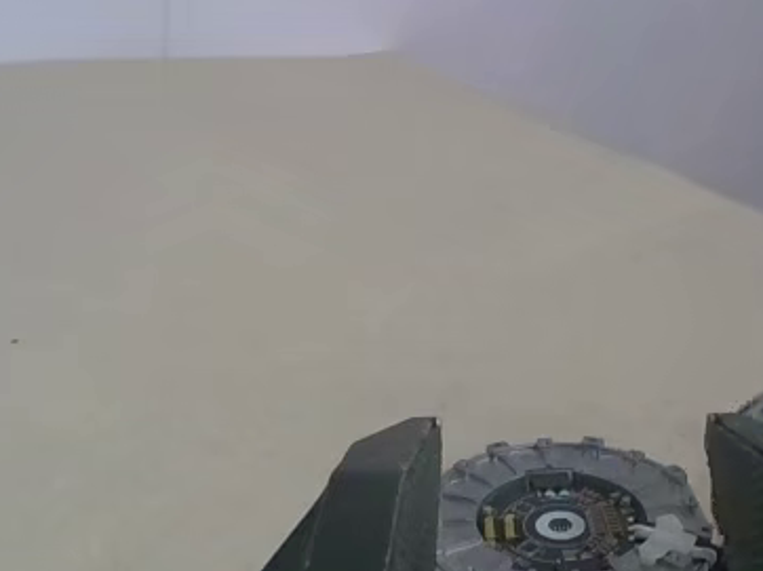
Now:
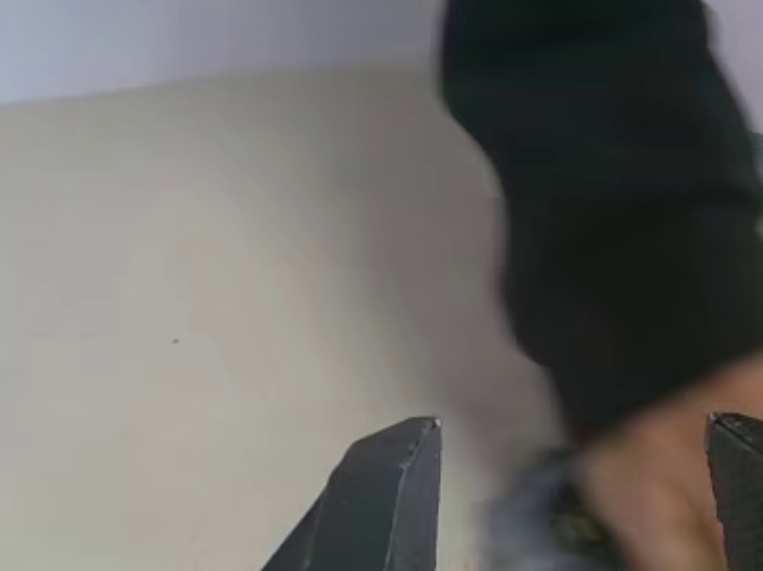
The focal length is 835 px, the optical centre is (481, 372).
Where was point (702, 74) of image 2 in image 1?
moved
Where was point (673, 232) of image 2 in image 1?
moved
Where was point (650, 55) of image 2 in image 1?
moved
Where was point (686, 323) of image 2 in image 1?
moved
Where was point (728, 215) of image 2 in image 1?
moved
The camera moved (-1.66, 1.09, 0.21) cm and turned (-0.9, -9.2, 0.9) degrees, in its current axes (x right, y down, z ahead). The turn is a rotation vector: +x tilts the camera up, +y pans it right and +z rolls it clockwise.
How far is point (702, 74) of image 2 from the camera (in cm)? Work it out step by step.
Match in image 1: it moved, so can't triangulate
Depth ~ 25.5 cm
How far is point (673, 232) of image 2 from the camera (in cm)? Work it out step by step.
Match in image 1: it moved, so can't triangulate
Depth ~ 23.2 cm
